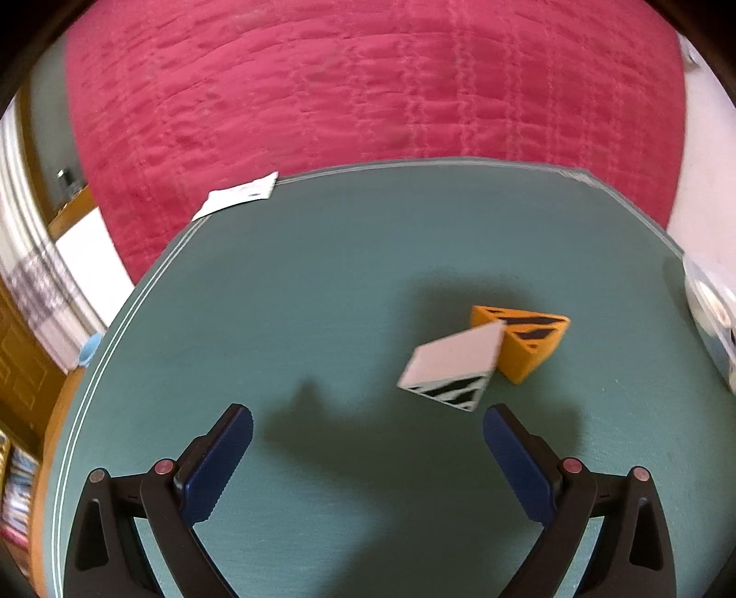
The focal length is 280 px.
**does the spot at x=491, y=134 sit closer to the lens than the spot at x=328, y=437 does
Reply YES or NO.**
NO

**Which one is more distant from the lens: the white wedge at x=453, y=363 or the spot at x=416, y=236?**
the spot at x=416, y=236

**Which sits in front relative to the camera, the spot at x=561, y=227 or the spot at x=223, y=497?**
the spot at x=223, y=497

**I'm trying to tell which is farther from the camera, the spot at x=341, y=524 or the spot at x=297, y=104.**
the spot at x=297, y=104

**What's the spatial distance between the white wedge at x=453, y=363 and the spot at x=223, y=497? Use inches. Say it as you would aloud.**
five inches

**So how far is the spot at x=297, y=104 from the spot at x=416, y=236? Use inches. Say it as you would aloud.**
fifteen inches

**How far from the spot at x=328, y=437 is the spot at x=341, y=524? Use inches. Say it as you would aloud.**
two inches

